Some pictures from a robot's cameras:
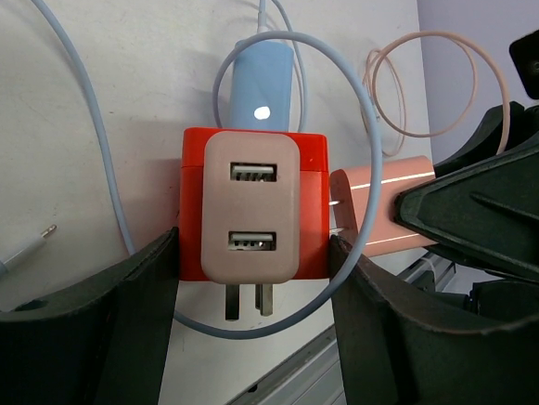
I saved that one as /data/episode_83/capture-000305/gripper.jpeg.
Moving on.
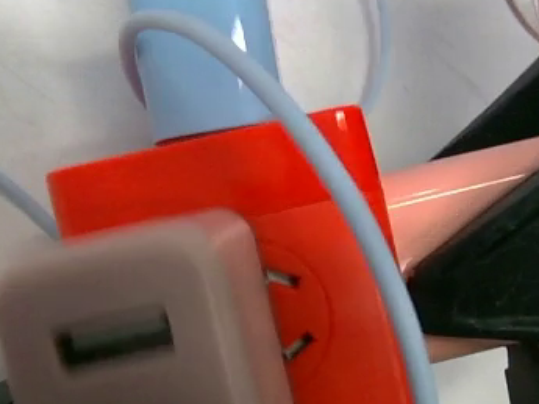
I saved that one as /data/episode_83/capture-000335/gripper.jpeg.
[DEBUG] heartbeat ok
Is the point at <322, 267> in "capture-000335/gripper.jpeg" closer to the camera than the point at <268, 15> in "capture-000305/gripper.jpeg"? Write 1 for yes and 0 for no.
1
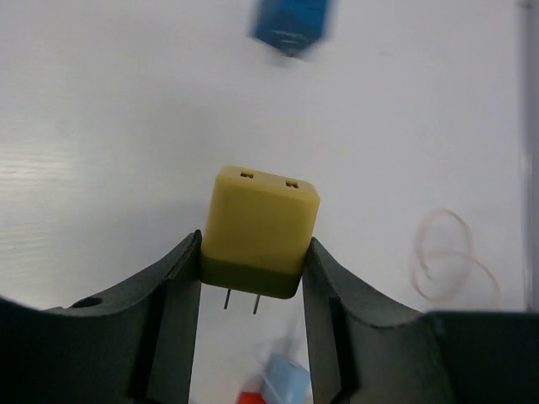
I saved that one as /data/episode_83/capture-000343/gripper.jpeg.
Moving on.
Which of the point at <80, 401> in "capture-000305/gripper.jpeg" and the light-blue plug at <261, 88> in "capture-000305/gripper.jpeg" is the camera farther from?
The light-blue plug at <261, 88> in "capture-000305/gripper.jpeg"
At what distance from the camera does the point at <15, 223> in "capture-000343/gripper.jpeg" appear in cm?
25.3 cm
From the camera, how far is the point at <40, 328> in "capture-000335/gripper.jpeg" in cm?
6.9 cm
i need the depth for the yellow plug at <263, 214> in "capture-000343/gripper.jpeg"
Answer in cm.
12.1 cm
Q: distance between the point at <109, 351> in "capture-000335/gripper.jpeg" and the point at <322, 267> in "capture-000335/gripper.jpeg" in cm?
4.8 cm
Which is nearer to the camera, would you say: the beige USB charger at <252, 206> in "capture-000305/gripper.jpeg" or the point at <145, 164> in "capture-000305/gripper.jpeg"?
The beige USB charger at <252, 206> in "capture-000305/gripper.jpeg"
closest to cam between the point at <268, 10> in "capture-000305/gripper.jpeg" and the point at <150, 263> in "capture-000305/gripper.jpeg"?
The point at <150, 263> in "capture-000305/gripper.jpeg"
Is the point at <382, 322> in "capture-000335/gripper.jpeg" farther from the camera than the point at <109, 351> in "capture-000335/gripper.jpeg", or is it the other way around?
The point at <382, 322> in "capture-000335/gripper.jpeg"
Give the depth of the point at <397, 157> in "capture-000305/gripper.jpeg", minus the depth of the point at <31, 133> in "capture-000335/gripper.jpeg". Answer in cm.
31.9 cm
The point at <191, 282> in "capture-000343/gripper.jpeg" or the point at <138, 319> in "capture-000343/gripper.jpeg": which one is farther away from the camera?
The point at <191, 282> in "capture-000343/gripper.jpeg"
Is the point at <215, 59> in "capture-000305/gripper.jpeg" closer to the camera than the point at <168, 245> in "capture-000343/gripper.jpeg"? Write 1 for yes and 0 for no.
1
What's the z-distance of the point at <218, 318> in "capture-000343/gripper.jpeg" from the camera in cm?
33.4 cm
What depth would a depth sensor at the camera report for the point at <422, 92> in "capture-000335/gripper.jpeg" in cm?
26.5 cm
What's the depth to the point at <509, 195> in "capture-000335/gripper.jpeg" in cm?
10.9 cm
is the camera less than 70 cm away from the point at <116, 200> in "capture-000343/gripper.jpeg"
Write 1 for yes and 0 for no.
1
